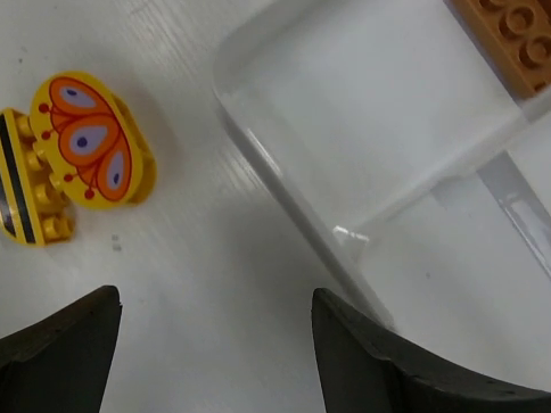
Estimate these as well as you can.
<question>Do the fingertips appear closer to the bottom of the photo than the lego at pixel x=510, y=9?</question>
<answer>yes</answer>
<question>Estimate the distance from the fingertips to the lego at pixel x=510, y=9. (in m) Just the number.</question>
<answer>0.186</answer>
